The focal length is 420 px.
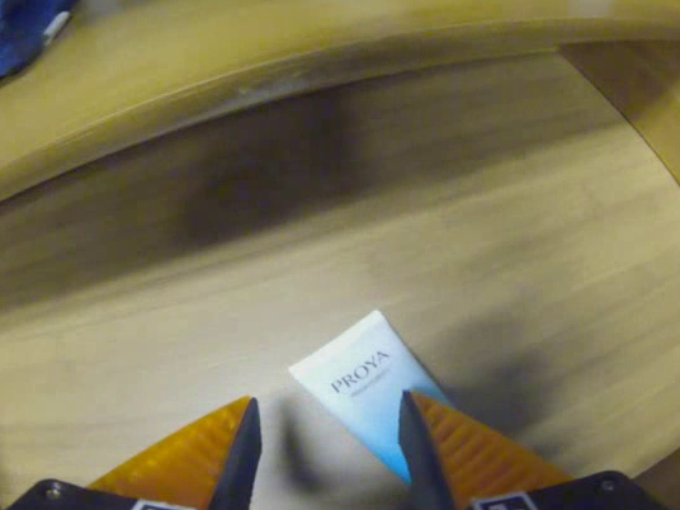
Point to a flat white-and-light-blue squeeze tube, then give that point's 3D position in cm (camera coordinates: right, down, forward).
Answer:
[364,383], at (1.1, 6.2, 16.7)

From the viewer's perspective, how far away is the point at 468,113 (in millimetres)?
233

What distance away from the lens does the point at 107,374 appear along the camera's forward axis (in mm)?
184

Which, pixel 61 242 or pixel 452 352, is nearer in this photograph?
pixel 452 352

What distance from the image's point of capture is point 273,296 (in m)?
0.20

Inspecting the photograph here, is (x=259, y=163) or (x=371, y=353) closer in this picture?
(x=371, y=353)

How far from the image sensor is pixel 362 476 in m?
0.16

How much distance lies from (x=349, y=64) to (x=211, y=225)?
136mm

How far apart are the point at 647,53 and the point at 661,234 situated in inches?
5.03

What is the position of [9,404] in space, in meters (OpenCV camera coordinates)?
(-0.204, 0.108, 0.179)

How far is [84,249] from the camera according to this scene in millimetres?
220

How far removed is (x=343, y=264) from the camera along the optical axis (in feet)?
0.66

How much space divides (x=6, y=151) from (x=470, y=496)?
0.18 meters

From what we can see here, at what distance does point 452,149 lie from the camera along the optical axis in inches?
8.79

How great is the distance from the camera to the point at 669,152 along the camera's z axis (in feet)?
0.63

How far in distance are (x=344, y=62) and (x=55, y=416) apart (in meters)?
0.24

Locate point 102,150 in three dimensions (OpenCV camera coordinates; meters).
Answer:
(-0.073, -0.037, 0.109)
